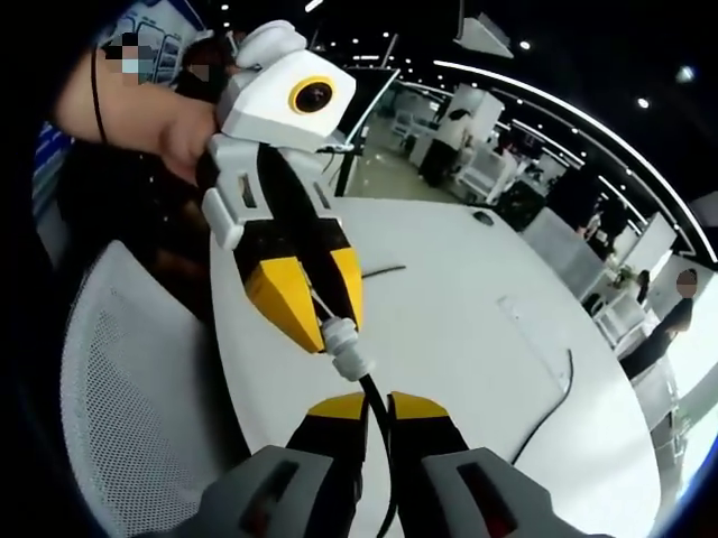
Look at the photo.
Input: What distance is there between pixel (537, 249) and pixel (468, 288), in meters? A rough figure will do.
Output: ~0.72 meters
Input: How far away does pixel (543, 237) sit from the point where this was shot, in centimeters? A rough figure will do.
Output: ~91 centimeters
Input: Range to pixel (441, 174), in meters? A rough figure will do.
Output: ~3.31 meters
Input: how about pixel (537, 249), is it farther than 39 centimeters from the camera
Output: yes
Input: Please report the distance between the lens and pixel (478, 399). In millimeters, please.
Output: ~322 millimeters
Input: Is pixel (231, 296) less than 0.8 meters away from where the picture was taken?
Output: yes
